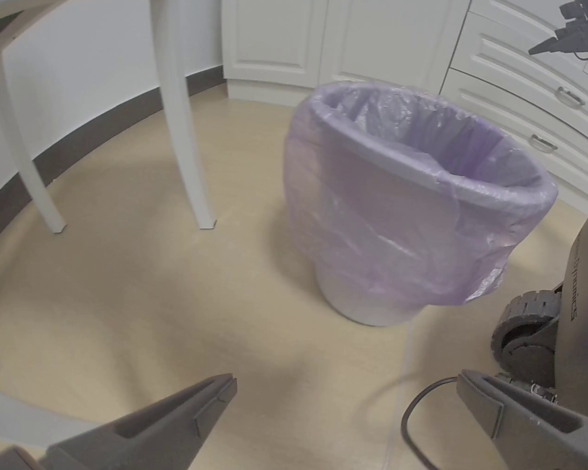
how far away is the surface at (284, 295) from the surface at (460, 65) 31.0 inches
the depth at the surface at (248, 243)? 15.6 inches
Depth estimate for the surface at (386, 63), please. 24.8 inches
What's the z-distance of the surface at (460, 65) from the camera? 20.6 inches
The surface at (222, 81) vs the surface at (236, 290): is the first one nearer the camera? No
What's the depth of the surface at (284, 295) in this frame? 13.0 inches
The surface at (374, 426): more than 3.6 inches from the lens or not? Yes
